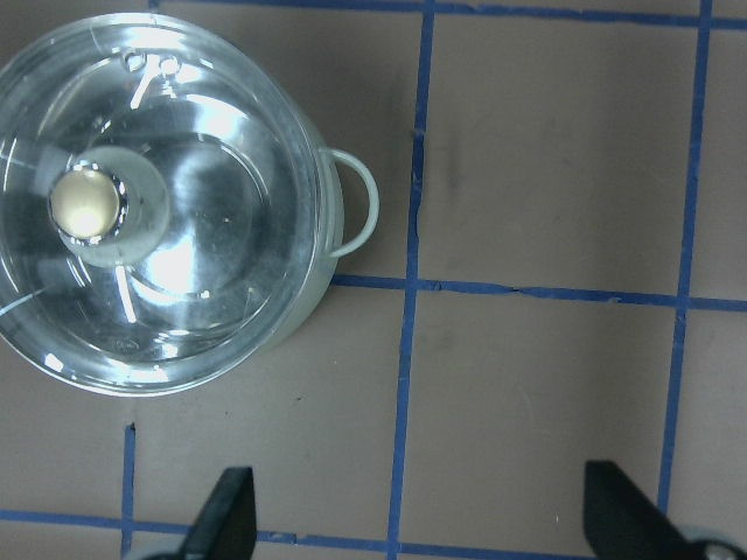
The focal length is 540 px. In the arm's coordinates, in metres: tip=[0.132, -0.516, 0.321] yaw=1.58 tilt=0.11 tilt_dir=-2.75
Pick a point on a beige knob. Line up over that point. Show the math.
Beige knob: pixel (84, 201)
Going straight down, the gripper lands at: (406, 349)
Offset right in the image ~ -0.172 m
Offset up in the image ~ 0.104 m
Image right, in the arm's axes = (cos(yaw), sin(yaw)) = (cos(1.58), sin(1.58)) = (-0.009, 1.000)
Image up, in the arm's axes = (-sin(yaw), cos(yaw)) = (-1.000, -0.009)
Move = offset right * image right + offset up * image up = -0.172 * (-0.009, 1.000) + 0.104 * (-1.000, -0.009) = (-0.102, -0.173) m
New position = tip + move = (0.132, -0.516) + (-0.102, -0.173) = (0.030, -0.689) m
Distance to move = sqrt((-0.102)**2 + (-0.173)**2) = 0.201 m
Lined up to begin with (within 0.02 m)? 0.201 >= 0.02, so no
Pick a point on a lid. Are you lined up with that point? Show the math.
Lid: pixel (159, 197)
Going straight down, the gripper lands at: (406, 349)
Offset right in the image ~ -0.144 m
Offset up in the image ~ 0.109 m
Image right, in the arm's axes = (cos(yaw), sin(yaw)) = (cos(1.58), sin(1.58)) = (-0.009, 1.000)
Image up, in the arm's axes = (-sin(yaw), cos(yaw)) = (-1.000, -0.009)
Move = offset right * image right + offset up * image up = -0.144 * (-0.009, 1.000) + 0.109 * (-1.000, -0.009) = (-0.108, -0.145) m
New position = tip + move = (0.132, -0.516) + (-0.108, -0.145) = (0.024, -0.661) m
Distance to move = sqrt((-0.108)**2 + (-0.145)**2) = 0.181 m
Lined up (within 0.02 m)? 0.181 >= 0.02, so no
